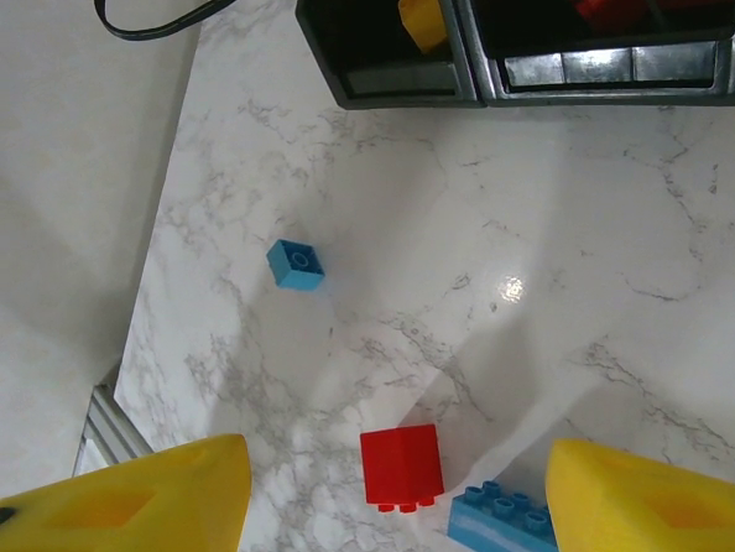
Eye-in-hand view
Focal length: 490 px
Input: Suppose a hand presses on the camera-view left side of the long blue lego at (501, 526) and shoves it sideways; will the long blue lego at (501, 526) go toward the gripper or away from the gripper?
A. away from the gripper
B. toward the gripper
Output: A
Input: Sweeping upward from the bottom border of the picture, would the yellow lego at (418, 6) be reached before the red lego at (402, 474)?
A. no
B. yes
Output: A
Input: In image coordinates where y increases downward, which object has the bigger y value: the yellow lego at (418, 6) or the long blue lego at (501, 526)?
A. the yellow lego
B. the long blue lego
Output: B
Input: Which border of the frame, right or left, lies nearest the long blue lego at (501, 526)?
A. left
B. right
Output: B
